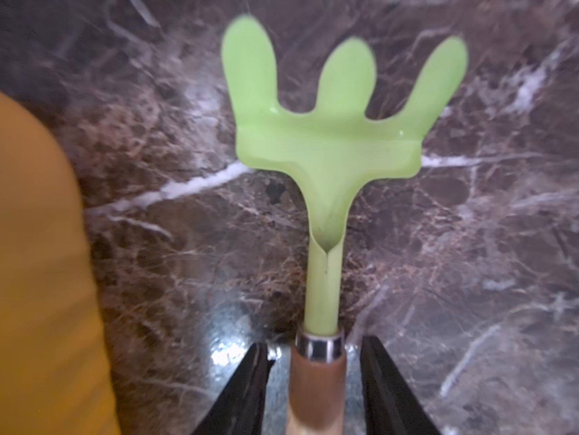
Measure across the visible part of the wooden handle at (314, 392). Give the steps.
True span ≈ 2.1 cm
Opposite edges: (289, 391), (345, 395)
Span in the image = √((345 - 289)² + (395 - 391)²) = 56 px
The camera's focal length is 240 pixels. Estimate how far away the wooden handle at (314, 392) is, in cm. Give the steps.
Distance from the camera = focal length × true span / span in the image = 240 × 2.1 / 56 = 9.0 cm
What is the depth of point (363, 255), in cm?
10.6
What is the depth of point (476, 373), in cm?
11.5
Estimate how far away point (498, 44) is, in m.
0.097
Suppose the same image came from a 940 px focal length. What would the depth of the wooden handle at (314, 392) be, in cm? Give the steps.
Distance from the camera = focal length × true span / span in the image = 940 × 2.1 / 56 = 35.2 cm
